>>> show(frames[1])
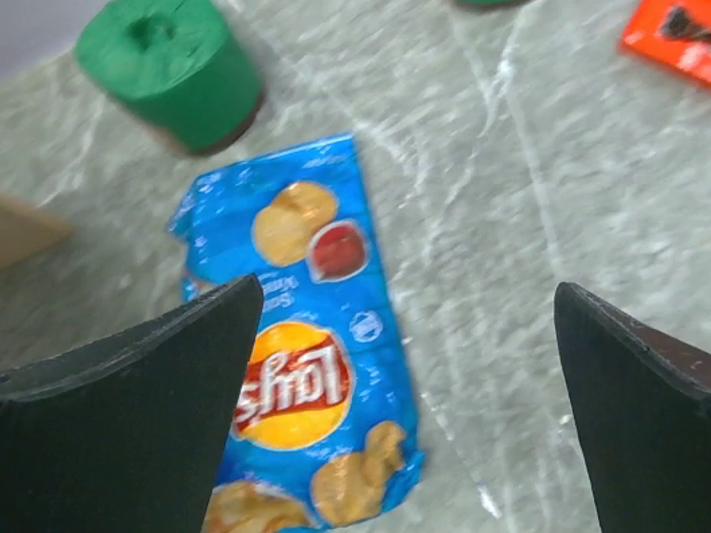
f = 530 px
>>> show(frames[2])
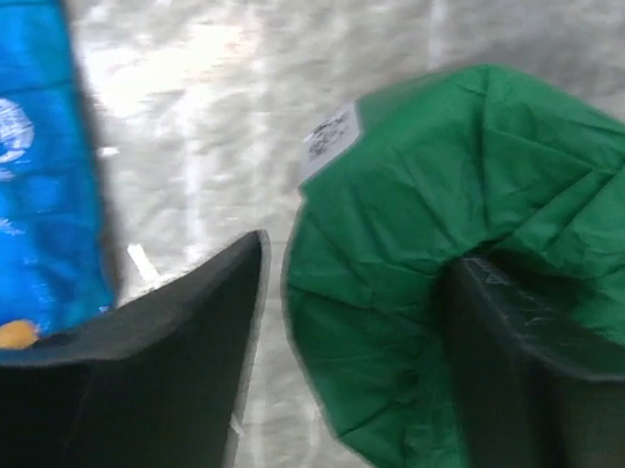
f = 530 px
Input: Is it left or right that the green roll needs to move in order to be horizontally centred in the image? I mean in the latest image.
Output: left
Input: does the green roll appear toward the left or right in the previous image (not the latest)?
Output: left
